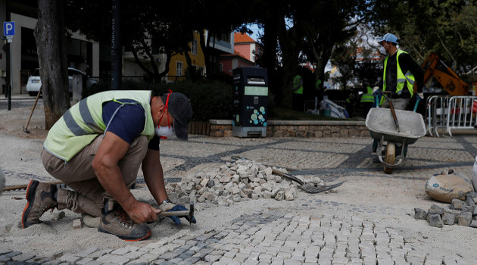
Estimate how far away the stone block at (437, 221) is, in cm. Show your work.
Edges: (428, 221), (442, 221)
Actual size ≈ 11.7 cm
Size in the image = 442 - 428 = 14 px
Focal length ≈ 420 px
Depth = focal length * actual size / size in the image = 420 * 11.7 / 14 = 351.0 cm
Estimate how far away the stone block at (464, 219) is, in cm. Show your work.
Edges: (457, 219), (472, 219)
Actual size ≈ 11.9 cm
Size in the image = 472 - 457 = 15 px
Depth = focal length * actual size / size in the image = 420 * 11.9 / 15 = 333.2 cm
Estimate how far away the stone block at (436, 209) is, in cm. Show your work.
Edges: (428, 209), (443, 209)
Actual size ≈ 13.2 cm
Size in the image = 443 - 428 = 15 px
Depth = focal length * actual size / size in the image = 420 * 13.2 / 15 = 369.6 cm
